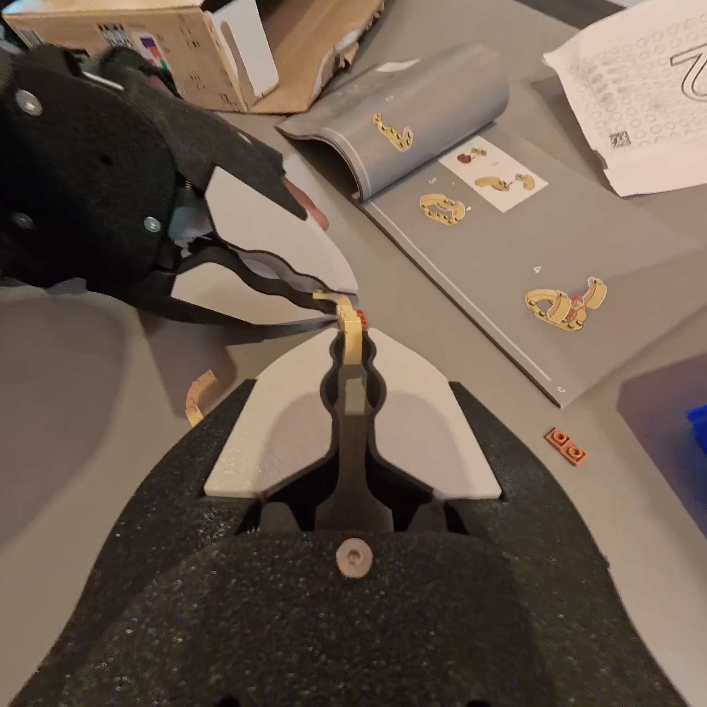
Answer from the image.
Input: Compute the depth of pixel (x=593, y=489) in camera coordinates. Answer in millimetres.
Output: Close to 134 millimetres.
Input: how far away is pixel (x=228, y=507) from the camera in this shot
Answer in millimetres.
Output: It's about 60 millimetres away.
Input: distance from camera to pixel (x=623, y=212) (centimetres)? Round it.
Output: It's about 18 centimetres away.
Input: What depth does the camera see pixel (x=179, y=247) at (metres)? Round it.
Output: 0.14 metres.
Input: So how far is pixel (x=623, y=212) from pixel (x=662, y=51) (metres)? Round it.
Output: 0.13 metres
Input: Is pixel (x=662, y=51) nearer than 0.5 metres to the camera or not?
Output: yes
